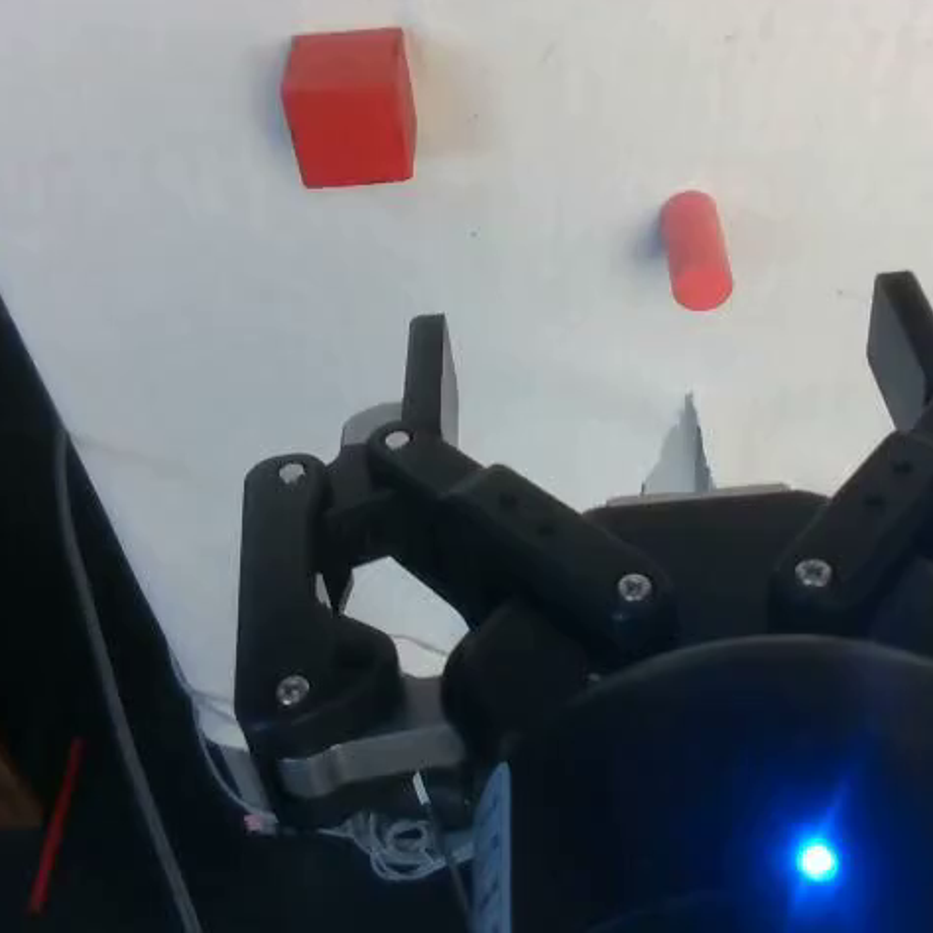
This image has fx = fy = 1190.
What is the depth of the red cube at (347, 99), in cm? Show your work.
Actual size ≈ 6.6 cm
Endpoints: (342, 31), (355, 184)
Size in the image = √((355 - 342)² + (184 - 31)²) = 154 px
Distance from the camera = focal length × actual size / size in the image = 1190 × 6.6 / 154 = 51.0 cm
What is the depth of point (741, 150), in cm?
58.7
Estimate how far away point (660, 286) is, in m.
0.65
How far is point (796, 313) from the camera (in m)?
0.66
